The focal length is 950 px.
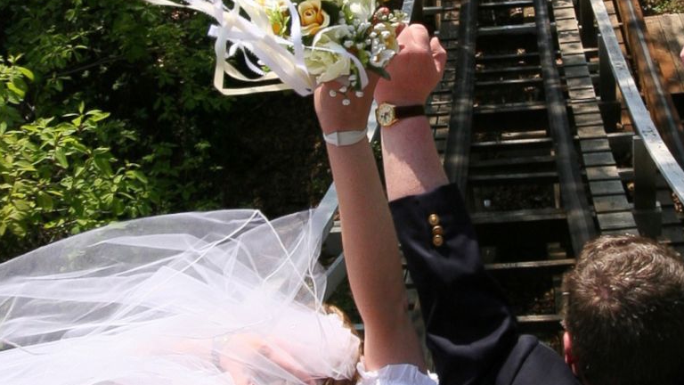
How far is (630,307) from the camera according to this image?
4.58ft

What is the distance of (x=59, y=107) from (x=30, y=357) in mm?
5278

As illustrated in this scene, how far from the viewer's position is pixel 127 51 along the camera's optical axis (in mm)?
7277

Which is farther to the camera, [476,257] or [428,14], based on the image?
[428,14]

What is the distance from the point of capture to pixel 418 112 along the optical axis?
5.45ft

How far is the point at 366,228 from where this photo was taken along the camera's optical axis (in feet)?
4.89

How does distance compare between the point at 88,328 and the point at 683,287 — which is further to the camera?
the point at 88,328

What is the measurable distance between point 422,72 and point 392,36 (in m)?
0.11

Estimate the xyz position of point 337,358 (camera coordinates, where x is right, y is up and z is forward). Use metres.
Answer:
(-0.01, -0.27, 1.54)

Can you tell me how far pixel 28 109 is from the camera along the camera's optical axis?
7.23m

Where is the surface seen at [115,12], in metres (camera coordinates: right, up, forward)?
(-1.68, 1.33, 7.42)

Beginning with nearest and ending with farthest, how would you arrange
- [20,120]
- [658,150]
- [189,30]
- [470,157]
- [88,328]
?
1. [88,328]
2. [658,150]
3. [20,120]
4. [470,157]
5. [189,30]

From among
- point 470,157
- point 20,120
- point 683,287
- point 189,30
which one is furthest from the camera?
point 189,30

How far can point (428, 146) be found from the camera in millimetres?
1647

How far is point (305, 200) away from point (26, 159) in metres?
4.55

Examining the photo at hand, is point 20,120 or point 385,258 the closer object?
point 385,258

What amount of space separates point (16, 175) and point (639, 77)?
4.36 metres

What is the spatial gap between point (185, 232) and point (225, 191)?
671 centimetres

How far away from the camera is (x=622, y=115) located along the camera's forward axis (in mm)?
6567

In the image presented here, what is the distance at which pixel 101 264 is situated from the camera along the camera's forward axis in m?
2.03

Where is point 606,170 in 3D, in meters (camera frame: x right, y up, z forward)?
(1.41, 0.12, 4.95)

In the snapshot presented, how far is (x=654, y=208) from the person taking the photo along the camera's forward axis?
188 inches

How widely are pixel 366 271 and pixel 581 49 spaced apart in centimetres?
553
